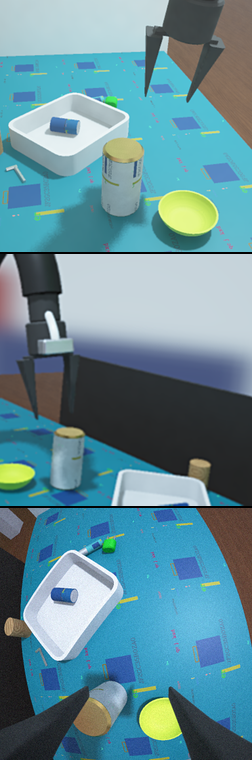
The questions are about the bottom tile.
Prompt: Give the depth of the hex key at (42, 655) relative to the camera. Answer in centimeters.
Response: 34.5cm, roughly.

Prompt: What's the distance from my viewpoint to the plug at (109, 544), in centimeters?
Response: Around 31.5cm.

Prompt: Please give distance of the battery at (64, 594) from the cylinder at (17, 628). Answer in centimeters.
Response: Roughly 15.4cm.

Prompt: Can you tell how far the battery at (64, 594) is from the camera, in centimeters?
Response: 31.3cm or so.

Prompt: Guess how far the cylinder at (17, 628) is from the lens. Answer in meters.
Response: The depth is 0.312m.

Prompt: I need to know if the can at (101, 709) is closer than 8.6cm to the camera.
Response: No.

